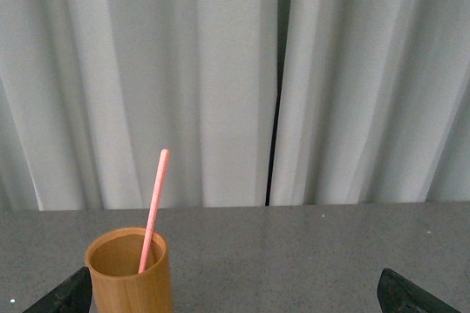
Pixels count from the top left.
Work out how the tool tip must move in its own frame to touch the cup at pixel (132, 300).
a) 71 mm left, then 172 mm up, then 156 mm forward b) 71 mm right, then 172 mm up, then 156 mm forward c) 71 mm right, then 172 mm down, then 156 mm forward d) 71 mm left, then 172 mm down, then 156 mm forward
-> d
